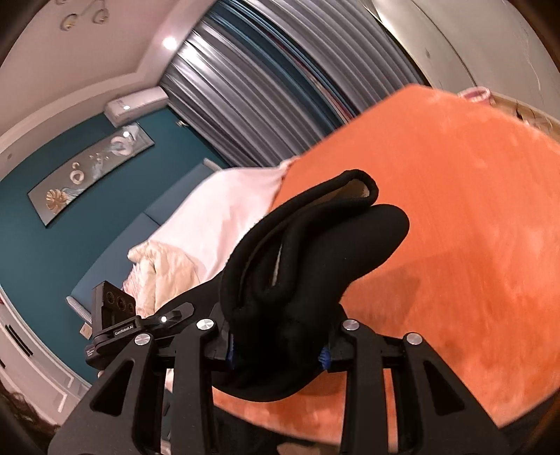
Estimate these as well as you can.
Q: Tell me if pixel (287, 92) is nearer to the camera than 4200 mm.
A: yep
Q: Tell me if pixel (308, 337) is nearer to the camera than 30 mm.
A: nope
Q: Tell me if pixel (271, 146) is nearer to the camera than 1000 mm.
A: nope
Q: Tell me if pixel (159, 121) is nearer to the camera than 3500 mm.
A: yep
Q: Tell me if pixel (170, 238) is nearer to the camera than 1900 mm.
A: yep
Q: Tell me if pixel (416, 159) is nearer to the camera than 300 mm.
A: nope
